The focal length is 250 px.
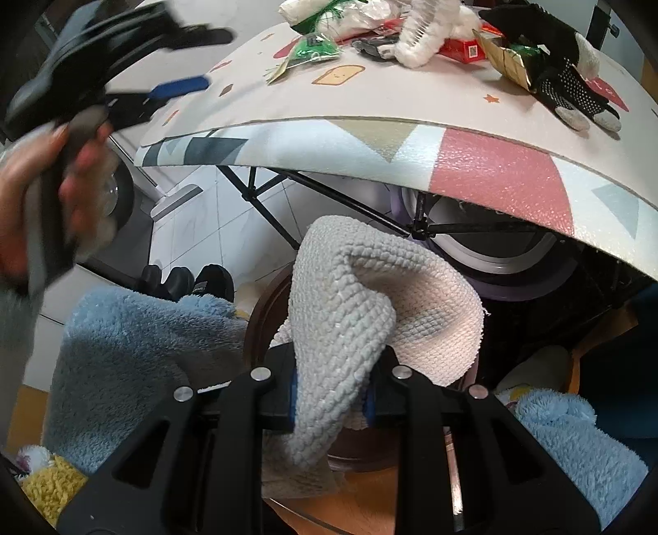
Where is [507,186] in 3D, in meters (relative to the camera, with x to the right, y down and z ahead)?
(0.092, -0.040, 0.102)

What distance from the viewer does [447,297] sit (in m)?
0.10

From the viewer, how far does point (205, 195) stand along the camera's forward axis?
105.7 centimetres

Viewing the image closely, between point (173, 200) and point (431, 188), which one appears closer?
point (431, 188)

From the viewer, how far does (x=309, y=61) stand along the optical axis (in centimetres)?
21.3

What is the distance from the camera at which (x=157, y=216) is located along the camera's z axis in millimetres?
1141

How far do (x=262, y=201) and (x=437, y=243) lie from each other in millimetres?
683

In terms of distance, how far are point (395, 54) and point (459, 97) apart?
8.3 centimetres

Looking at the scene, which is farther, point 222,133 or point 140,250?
point 140,250

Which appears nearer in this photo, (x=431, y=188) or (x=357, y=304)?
(x=357, y=304)

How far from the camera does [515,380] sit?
0.34 meters

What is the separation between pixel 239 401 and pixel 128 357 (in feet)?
0.85

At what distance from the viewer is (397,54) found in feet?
0.53

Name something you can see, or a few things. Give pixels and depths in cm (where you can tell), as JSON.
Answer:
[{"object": "knitted grey-white cloth", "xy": [350, 304], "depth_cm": 8.3}, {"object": "gold wrapper", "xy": [506, 61]}, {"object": "dark brown bin", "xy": [263, 312], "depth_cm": 29.9}, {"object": "black dotted glove", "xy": [571, 86]}]

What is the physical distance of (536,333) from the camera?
37.5 cm

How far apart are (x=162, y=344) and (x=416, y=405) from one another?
340 millimetres

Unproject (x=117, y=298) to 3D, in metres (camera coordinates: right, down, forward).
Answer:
(-0.278, 0.046, 0.243)

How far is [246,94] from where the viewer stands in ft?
0.80
